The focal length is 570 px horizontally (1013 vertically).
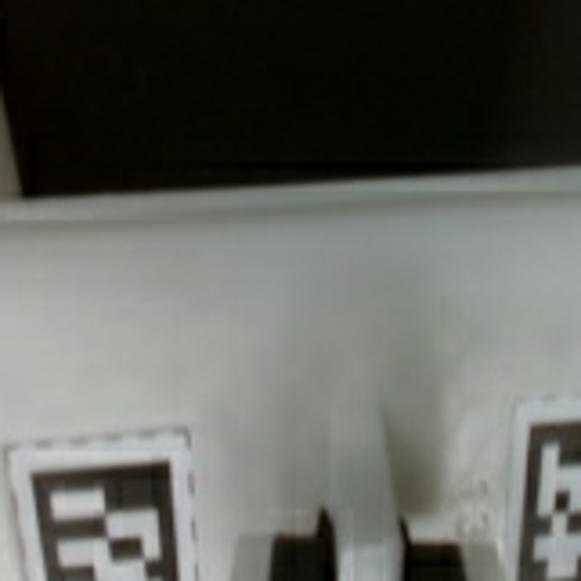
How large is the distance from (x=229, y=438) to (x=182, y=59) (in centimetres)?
5.6

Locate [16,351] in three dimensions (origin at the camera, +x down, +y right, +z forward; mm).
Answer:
(5, -36, 79)

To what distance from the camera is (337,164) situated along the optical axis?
0.129 m

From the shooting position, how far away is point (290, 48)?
4.72 inches

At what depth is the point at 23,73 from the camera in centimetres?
11.8

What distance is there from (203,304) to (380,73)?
0.062m

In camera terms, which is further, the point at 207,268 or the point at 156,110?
the point at 156,110

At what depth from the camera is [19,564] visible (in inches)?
3.41

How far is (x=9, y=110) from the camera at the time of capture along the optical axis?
0.121 m

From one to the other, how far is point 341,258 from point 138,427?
0.103ft

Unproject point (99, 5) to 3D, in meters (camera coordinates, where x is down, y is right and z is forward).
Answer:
(-0.032, -0.037, 0.115)

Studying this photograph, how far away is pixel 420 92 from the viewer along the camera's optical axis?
0.125m

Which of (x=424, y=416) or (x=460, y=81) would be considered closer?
(x=424, y=416)

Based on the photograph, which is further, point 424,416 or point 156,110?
point 156,110

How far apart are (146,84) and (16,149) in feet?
0.092

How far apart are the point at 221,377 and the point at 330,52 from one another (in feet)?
0.186

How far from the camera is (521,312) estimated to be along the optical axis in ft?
0.255

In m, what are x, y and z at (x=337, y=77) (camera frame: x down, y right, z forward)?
(-0.026, 0.010, 0.122)

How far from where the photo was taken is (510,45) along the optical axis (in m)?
0.122

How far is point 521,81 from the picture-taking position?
0.125m
